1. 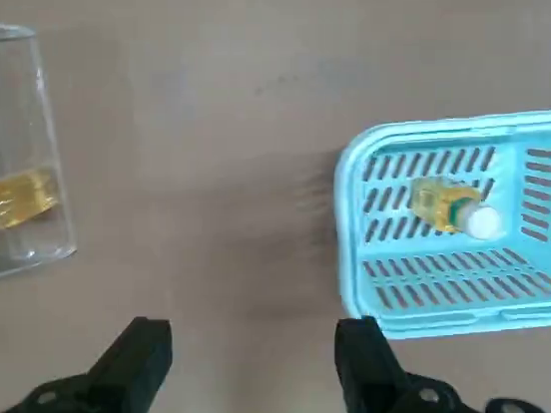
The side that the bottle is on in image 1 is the right.
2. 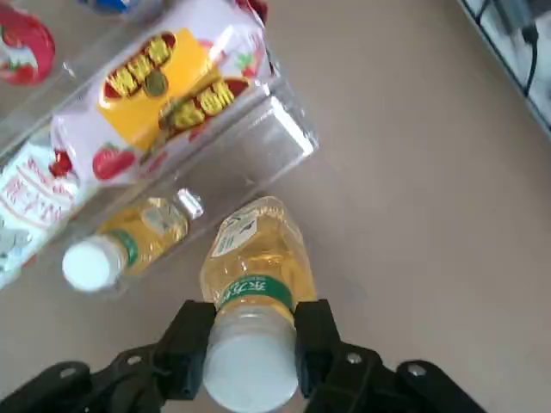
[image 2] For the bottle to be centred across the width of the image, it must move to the right.
